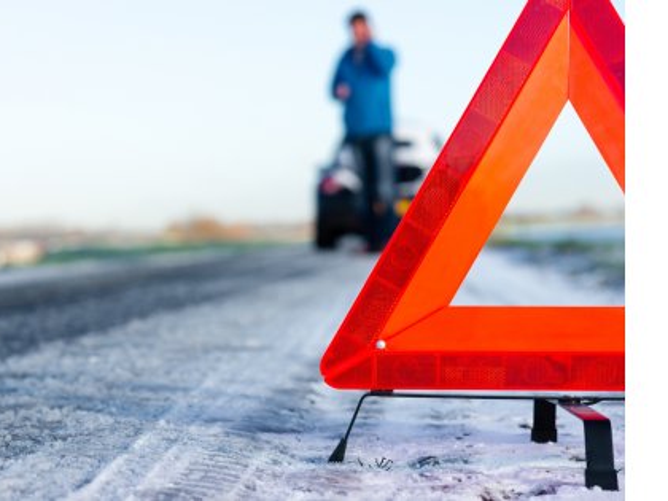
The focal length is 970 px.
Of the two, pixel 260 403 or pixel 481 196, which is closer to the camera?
pixel 481 196

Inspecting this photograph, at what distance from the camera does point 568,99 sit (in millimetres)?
3087

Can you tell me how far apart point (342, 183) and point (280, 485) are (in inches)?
457

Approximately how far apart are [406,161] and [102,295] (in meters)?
5.33

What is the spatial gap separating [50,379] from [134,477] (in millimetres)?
2107

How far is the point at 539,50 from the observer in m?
2.95

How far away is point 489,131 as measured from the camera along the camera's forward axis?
2.96 metres

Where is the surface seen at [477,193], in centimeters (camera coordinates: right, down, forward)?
(45, -18, 307)

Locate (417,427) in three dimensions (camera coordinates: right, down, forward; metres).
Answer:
(0.33, 0.70, 3.83)

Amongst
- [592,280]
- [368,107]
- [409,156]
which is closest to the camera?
[368,107]

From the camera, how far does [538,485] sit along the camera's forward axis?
302 centimetres

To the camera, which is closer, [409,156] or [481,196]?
[481,196]

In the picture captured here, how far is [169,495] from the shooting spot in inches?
111

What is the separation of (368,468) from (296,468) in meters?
0.23

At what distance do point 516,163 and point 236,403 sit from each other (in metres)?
1.79

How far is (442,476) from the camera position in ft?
10.1

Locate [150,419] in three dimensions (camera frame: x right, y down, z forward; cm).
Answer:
(-74, 68, 389)

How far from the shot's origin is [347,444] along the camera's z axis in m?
3.55

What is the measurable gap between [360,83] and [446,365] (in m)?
4.49

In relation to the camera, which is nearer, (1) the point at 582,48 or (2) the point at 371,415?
(1) the point at 582,48

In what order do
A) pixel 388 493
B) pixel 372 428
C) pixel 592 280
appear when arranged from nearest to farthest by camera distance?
pixel 388 493 → pixel 372 428 → pixel 592 280

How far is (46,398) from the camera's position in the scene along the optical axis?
14.4ft

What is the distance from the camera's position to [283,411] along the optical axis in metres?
4.12
